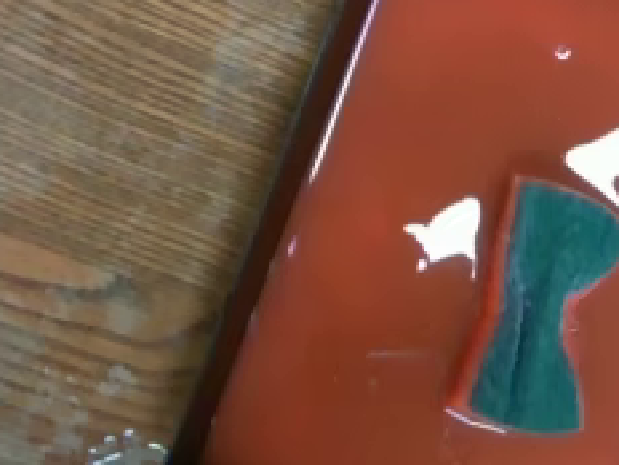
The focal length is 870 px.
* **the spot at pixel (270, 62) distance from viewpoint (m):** 0.34
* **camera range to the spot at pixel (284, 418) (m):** 0.34
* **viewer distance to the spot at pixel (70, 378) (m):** 0.35
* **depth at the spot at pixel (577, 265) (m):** 0.32
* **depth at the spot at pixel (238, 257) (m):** 0.34
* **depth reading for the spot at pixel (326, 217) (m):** 0.33
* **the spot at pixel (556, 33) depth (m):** 0.33
